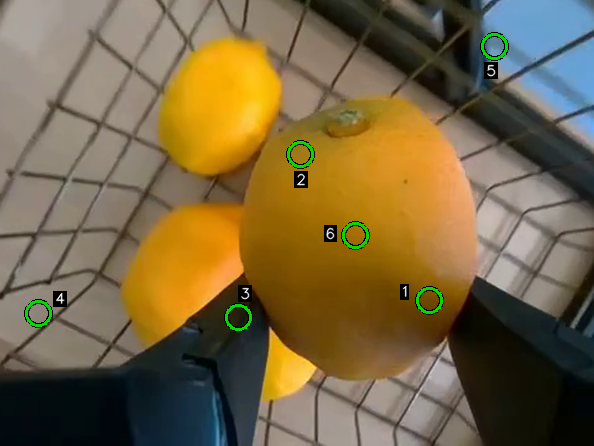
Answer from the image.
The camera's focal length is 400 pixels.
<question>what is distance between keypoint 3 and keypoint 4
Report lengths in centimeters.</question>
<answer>21 centimeters</answer>
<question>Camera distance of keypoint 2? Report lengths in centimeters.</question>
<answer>8 centimeters</answer>
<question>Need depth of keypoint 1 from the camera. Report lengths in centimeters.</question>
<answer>8 centimeters</answer>
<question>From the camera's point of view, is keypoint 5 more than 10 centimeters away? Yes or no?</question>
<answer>Yes</answer>
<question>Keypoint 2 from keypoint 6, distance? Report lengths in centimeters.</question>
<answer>2 centimeters</answer>
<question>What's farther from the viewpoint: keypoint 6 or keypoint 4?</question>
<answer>Keypoint 4</answer>
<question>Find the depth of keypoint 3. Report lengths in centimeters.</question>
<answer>8 centimeters</answer>
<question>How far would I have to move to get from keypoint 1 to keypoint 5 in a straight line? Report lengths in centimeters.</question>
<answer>21 centimeters</answer>
